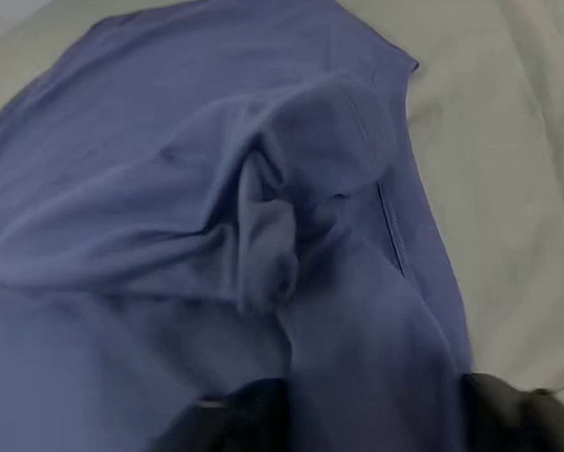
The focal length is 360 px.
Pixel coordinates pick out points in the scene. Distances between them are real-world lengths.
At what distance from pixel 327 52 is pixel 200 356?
188mm

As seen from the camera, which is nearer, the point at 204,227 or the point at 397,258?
the point at 397,258

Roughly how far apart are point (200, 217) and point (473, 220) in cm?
14.6

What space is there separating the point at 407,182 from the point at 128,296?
6.74 inches

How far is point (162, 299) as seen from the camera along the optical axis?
0.202 meters

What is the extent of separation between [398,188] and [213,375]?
139 millimetres

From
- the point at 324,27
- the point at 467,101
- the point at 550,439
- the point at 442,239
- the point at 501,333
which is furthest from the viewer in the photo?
the point at 324,27

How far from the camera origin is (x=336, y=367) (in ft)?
0.487

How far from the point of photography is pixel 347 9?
247 mm

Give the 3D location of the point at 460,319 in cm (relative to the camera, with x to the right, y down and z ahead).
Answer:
(6.1, 3.3, 11.2)

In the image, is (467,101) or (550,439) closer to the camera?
(550,439)

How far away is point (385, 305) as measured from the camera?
0.158 metres

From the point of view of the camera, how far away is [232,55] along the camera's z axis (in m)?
0.230

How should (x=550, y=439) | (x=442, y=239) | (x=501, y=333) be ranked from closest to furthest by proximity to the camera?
1. (x=550, y=439)
2. (x=501, y=333)
3. (x=442, y=239)

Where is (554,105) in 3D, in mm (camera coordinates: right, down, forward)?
(139, -65, 145)

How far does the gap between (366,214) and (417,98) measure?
0.068 metres

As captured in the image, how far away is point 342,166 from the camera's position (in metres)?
0.200

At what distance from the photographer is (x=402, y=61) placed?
0.187m

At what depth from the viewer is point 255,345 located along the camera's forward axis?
0.177 metres

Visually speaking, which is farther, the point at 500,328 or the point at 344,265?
the point at 344,265

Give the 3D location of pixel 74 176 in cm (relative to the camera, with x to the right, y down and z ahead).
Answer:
(-17.6, -3.9, 27.6)

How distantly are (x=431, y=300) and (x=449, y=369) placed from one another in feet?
0.109

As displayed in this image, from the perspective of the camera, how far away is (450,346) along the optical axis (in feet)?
0.431
